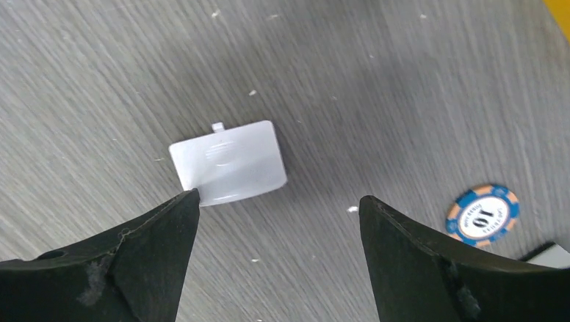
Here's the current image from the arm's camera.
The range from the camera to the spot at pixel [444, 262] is 7.1 cm.
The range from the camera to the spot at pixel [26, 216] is 15.8 cm.
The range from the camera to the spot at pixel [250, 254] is 17.8 cm.
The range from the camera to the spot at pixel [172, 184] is 15.7 cm.
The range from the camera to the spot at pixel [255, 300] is 19.3 cm.
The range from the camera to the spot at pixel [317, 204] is 16.7 cm.
